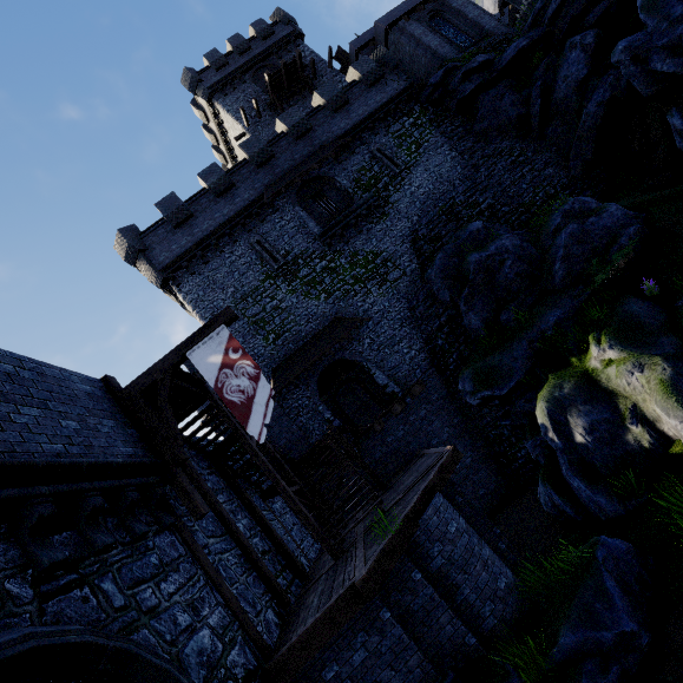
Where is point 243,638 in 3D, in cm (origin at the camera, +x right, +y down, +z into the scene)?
(-185, 562, 704)

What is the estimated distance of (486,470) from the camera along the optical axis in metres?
17.3

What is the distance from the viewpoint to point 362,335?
64.8ft

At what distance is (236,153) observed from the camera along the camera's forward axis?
124 feet

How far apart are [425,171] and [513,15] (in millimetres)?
23538

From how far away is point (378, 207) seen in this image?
71.5ft

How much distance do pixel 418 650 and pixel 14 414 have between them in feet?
26.4

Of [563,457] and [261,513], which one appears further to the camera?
[261,513]

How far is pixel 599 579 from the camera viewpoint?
664cm

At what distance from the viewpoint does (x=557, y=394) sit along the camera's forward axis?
1136cm

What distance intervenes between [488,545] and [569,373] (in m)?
5.86

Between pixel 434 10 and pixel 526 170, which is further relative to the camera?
pixel 434 10

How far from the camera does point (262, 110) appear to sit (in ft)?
105

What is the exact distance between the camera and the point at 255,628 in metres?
7.47

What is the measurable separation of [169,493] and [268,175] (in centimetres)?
1930

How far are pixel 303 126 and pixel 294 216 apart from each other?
19.1 ft

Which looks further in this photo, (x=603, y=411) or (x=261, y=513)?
(x=261, y=513)

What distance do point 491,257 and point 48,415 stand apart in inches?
632

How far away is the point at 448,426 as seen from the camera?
18.0 meters

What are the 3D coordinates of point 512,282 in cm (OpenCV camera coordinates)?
(719, -247, 1583)

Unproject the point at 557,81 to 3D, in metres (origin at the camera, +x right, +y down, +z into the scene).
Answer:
(11.73, -14.08, 20.67)

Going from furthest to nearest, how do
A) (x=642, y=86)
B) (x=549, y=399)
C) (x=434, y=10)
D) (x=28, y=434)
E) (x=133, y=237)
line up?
(x=434, y=10)
(x=133, y=237)
(x=642, y=86)
(x=549, y=399)
(x=28, y=434)

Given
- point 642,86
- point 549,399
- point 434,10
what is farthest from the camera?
point 434,10
